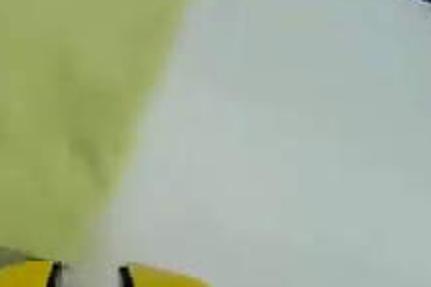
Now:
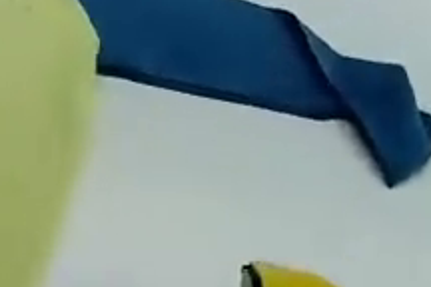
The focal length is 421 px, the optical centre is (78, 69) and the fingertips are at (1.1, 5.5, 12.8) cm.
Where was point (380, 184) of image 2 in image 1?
out of view
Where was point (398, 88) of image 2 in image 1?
out of view
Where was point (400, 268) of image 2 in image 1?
out of view
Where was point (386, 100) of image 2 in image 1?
out of view
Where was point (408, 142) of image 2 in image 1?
out of view
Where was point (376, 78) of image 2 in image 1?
out of view
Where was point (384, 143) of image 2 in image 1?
out of view
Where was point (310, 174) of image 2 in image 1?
[404, 49]
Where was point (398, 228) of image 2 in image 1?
out of view
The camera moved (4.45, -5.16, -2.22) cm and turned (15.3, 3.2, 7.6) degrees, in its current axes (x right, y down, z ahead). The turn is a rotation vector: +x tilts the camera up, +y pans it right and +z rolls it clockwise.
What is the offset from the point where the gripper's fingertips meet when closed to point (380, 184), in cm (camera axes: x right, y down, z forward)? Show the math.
In image 1: out of view, so can't triangulate
Estimated depth ≈ 21.0 cm
Right of the camera ≈ 19.1 cm
Down from the camera ≈ 7.3 cm
From the fingertips = (right, down, depth) - fingertips = (19.1, 7.3, 21.0) - (1.1, 5.5, 12.8) = (18.0, 1.8, 8.2) cm
Is that point where the fingertips would close? no
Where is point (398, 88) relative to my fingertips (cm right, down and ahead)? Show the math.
In image 1: out of view, so can't triangulate
Estimated depth ≈ 24.0 cm
Right of the camera ≈ 23.1 cm
Down from the camera ≈ 1.4 cm
From the fingertips = (right, down, depth) - fingertips = (23.1, 1.4, 24.0) - (1.1, 5.5, 12.8) = (22.0, -4.1, 11.2) cm
Is that point where the fingertips would close? no
